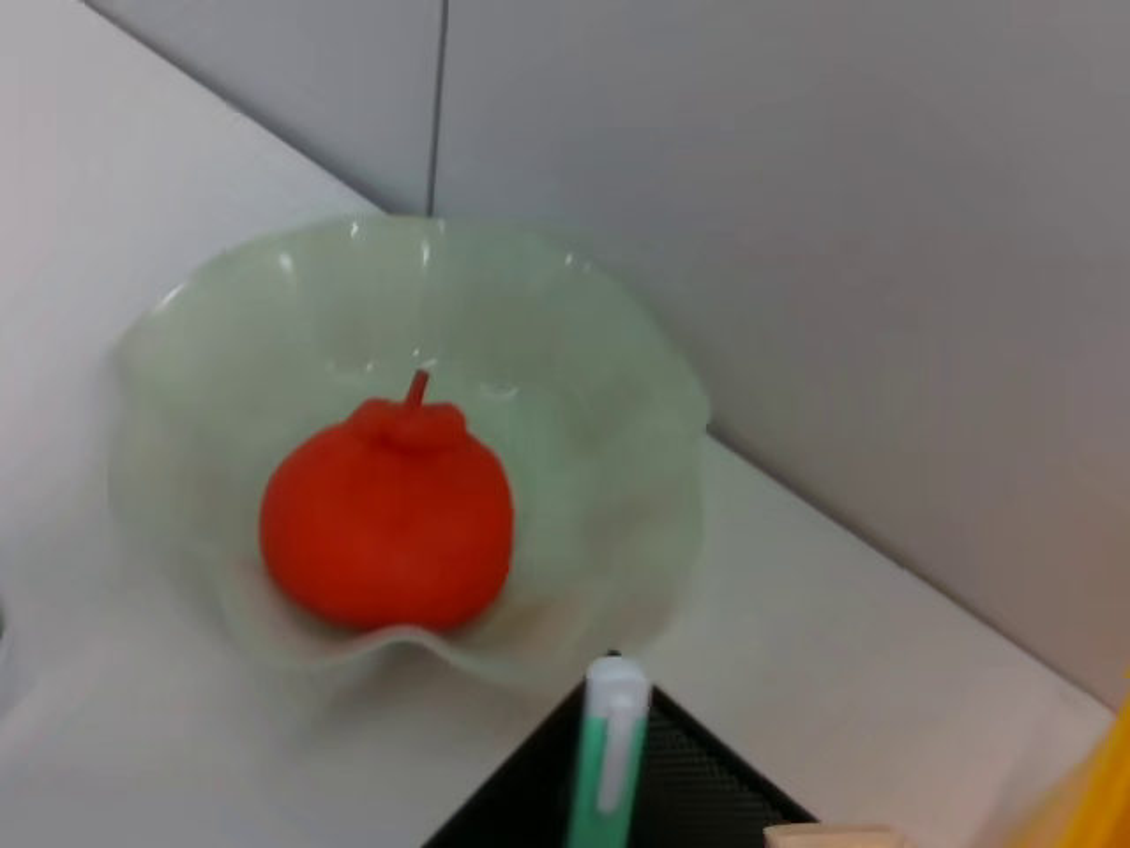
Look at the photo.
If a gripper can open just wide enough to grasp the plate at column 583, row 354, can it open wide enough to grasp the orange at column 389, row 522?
Yes
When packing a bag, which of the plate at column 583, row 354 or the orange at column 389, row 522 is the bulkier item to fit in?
The plate
